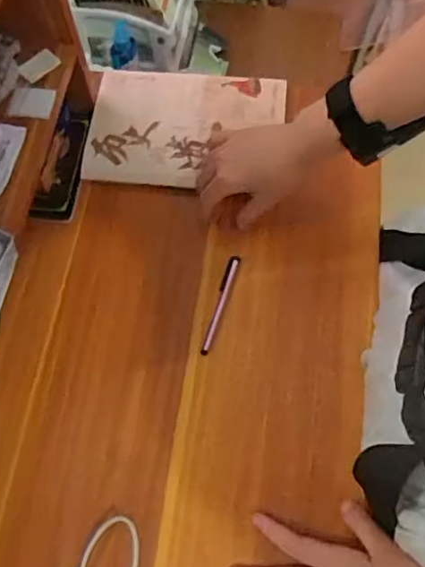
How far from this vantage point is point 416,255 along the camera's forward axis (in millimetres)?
431

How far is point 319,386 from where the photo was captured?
0.532 m

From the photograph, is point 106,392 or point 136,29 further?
point 136,29

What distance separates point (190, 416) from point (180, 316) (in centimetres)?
9.6

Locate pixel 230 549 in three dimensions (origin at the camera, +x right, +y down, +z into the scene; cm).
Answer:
(1.3, 20.9, 48.0)

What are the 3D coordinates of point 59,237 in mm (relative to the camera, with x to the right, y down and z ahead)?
(-160, -49, 589)

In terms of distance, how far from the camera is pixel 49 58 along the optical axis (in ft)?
1.772

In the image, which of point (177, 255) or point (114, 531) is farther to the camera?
point (177, 255)

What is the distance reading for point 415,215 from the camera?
516 mm

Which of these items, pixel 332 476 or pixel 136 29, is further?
pixel 136 29

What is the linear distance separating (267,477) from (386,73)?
33.7cm

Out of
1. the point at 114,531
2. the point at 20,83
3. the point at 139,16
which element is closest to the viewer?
the point at 114,531

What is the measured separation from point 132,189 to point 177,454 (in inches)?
10.56

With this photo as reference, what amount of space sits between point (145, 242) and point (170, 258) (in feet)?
0.106

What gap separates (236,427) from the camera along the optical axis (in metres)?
0.517

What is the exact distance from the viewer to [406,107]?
43.6 centimetres

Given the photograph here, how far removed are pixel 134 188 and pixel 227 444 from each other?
273 millimetres

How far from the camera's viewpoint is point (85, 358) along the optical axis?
1.791ft

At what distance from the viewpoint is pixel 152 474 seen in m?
0.508

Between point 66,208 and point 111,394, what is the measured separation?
0.202 metres

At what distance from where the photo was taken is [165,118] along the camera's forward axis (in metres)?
0.620

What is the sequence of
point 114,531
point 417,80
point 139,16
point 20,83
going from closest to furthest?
point 417,80, point 114,531, point 20,83, point 139,16

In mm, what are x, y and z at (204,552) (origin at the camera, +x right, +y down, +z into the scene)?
(-8, 212, 480)
